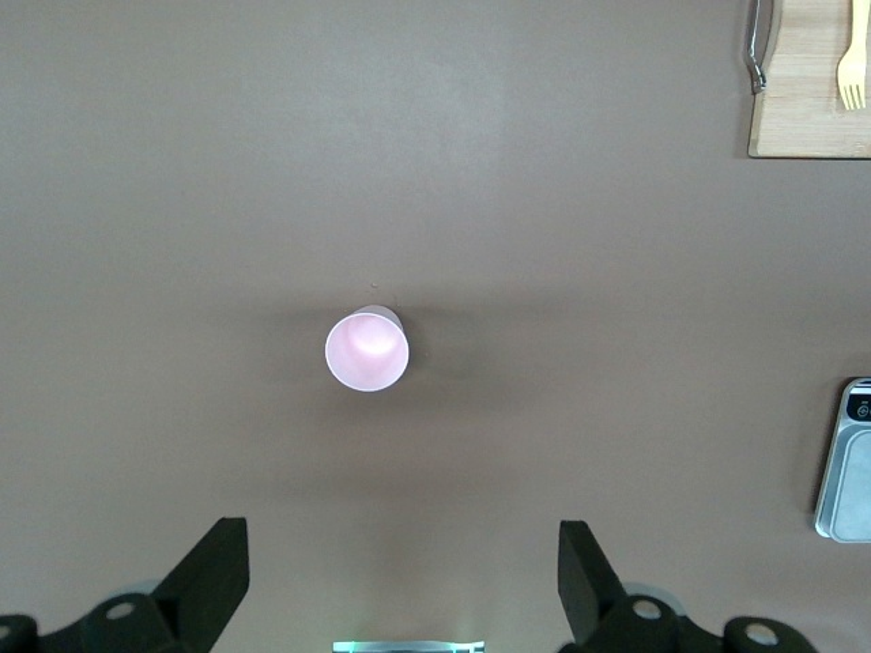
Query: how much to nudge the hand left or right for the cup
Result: left: 2.6 in
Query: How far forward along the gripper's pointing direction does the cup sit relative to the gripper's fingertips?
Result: 15.6 in
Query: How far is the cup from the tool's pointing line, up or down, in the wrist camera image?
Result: up: 0.3 in
